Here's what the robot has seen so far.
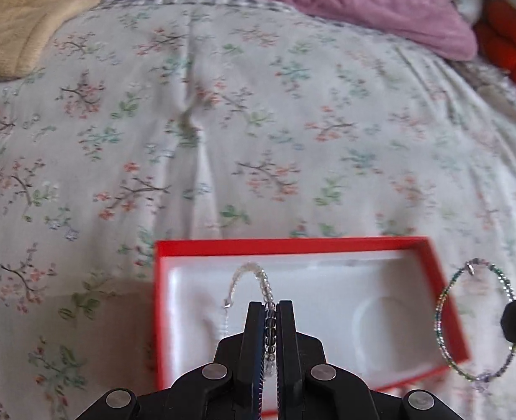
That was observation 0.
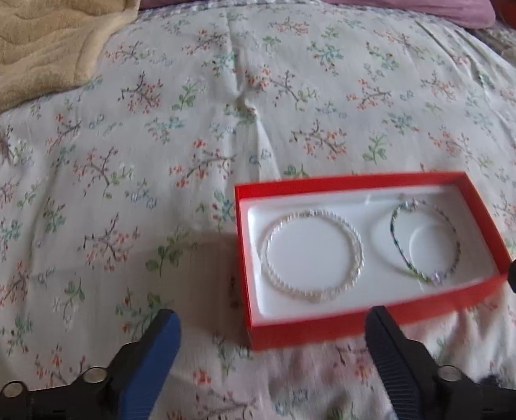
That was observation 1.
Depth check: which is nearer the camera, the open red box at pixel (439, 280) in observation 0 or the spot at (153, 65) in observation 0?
The nearer one is the open red box at pixel (439, 280) in observation 0.
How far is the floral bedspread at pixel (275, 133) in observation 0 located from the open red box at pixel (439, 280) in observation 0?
Roughly 19.9 centimetres in a straight line.
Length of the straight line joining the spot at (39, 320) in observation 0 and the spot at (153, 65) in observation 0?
Close to 25.9 centimetres.
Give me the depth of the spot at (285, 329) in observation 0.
About 10.0 centimetres from the camera.
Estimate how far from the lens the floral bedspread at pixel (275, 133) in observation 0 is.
Close to 29.5 centimetres.
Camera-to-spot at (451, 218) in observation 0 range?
Looks like 27.8 centimetres.
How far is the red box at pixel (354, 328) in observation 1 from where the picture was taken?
16.7 centimetres, roughly.
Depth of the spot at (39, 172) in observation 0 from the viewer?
The camera is 21.7 centimetres from the spot at (39, 172) in observation 0.
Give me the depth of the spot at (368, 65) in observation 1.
Looks like 34.5 centimetres.
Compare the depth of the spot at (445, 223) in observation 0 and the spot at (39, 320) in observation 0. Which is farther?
The spot at (445, 223) in observation 0 lies farther out.
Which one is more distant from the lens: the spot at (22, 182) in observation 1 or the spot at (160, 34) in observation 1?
That's the spot at (160, 34) in observation 1.
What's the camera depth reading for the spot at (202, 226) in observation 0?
Estimated at 22.2 centimetres.
